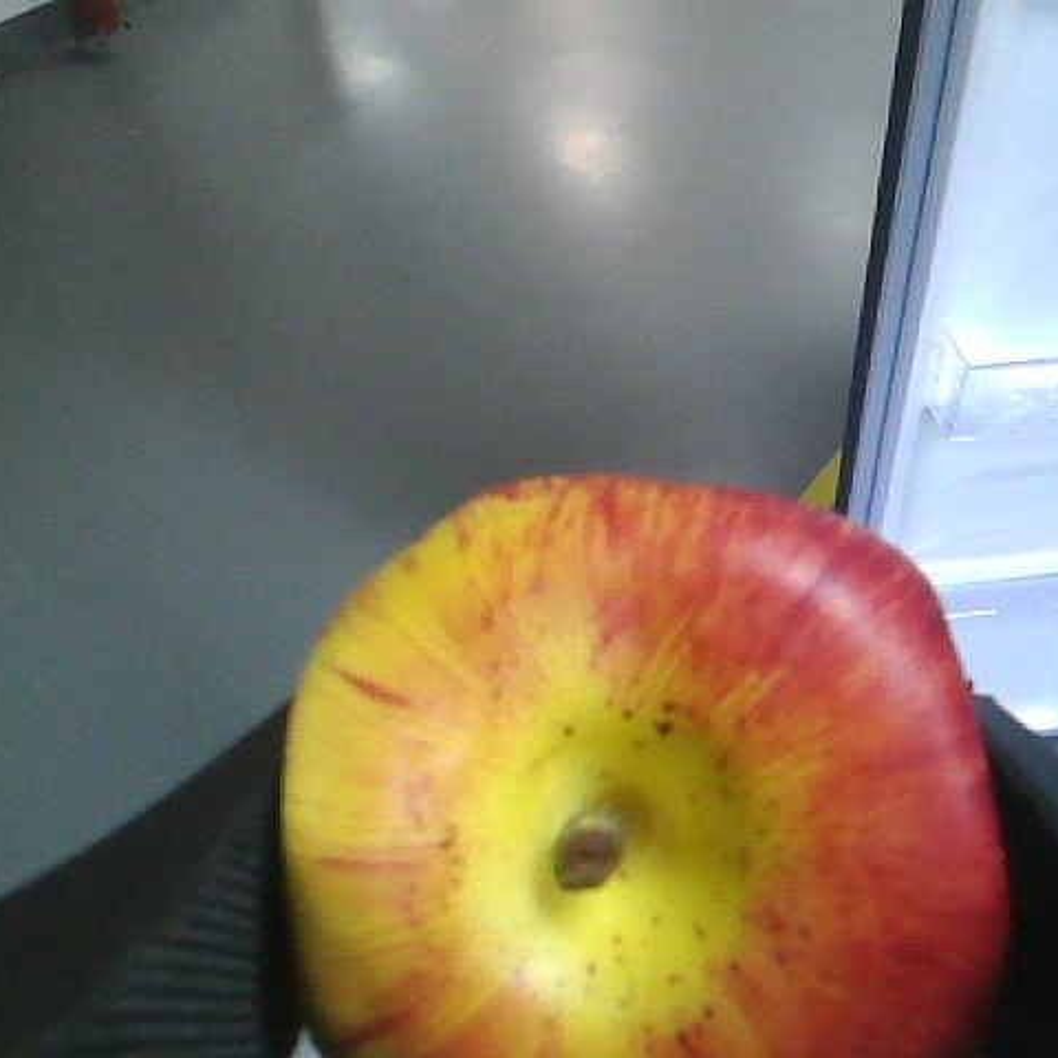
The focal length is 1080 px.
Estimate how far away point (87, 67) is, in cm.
302.1
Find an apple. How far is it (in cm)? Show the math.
Location: (640, 776)
Edge pixels: (287, 767), (986, 767)
Size in the image = 986 - 287 = 699 px
Real size ~ 5.9 cm
Depth = focal length * real size / size in the image = 1080 * 5.9 / 699 = 9.1 cm
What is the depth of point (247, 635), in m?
1.63
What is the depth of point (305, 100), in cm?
284.2
